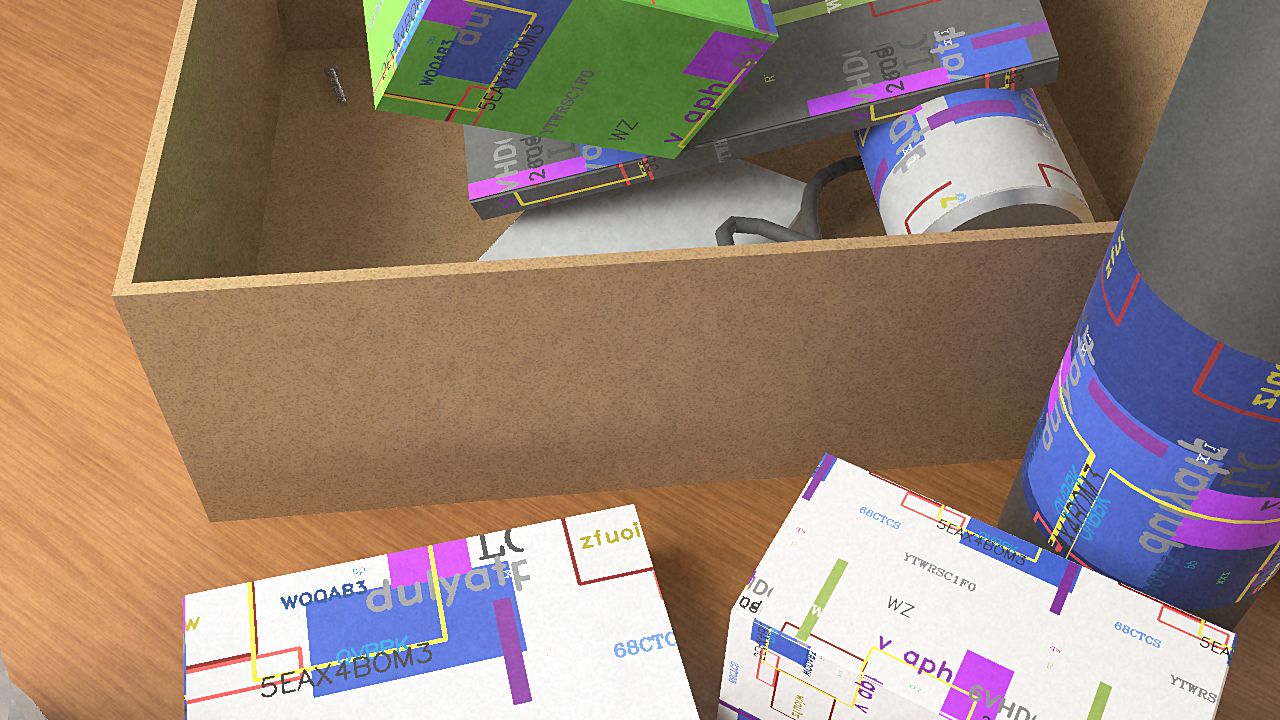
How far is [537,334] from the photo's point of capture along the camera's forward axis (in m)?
0.405

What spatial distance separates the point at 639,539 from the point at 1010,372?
146mm

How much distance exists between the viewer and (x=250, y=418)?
0.421 m

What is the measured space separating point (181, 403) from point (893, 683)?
9.59 inches

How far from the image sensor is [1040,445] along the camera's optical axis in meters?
0.410

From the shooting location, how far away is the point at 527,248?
520 millimetres

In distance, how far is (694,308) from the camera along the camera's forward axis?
1.323 feet

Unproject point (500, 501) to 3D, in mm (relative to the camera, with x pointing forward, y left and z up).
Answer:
(470, 53, -53)

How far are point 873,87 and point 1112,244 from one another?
0.155m

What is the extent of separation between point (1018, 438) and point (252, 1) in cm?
39.2

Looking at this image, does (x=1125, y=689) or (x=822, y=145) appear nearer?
(x=1125, y=689)

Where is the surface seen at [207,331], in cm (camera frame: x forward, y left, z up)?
(38.8, 13.5, 0.9)

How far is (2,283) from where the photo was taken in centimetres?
54.3

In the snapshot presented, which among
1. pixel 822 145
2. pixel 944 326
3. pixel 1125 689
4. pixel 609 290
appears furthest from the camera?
pixel 822 145

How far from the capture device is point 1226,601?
15.60 inches

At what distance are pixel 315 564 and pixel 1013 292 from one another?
0.263m

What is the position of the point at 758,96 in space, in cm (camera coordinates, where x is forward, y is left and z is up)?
(49.5, -4.7, 10.5)

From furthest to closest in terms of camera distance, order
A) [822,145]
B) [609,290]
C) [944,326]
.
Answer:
[822,145] → [944,326] → [609,290]

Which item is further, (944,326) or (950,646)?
(944,326)

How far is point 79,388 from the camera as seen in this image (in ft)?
1.654

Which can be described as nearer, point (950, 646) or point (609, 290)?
point (950, 646)

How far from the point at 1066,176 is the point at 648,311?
176mm

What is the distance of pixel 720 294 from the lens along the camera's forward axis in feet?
1.311
